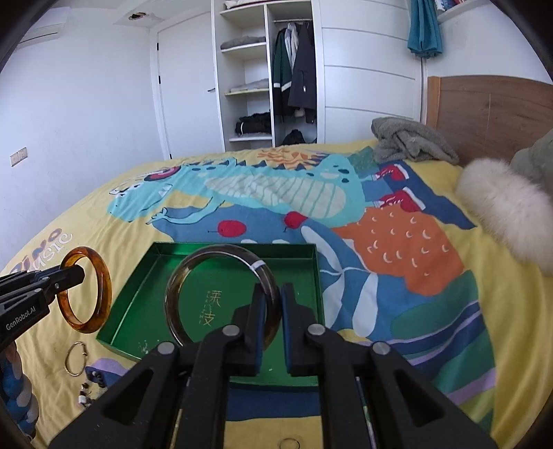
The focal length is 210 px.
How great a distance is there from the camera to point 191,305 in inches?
11.25

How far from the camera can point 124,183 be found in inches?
33.24

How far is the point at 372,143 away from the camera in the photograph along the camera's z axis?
86.7 cm

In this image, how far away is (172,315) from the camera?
0.380 feet

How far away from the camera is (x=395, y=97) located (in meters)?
1.017

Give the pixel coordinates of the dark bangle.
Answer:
(221,297)

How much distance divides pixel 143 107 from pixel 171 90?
1.243 feet

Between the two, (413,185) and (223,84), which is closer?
(413,185)

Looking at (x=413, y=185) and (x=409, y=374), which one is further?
(x=413, y=185)

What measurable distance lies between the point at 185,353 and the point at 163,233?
431mm

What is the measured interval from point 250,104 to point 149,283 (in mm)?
1912

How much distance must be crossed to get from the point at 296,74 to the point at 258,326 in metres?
1.529

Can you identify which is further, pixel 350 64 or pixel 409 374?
pixel 350 64

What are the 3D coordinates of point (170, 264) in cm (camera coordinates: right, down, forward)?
(-19.1, 5.9, 35.7)

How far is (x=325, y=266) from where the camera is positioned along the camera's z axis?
32.1cm

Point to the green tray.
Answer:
[314,271]

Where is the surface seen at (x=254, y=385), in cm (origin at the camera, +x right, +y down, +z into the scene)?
(-1.9, 15.3, 17.2)

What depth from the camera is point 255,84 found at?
1.364 meters

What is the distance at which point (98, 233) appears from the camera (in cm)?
45.8
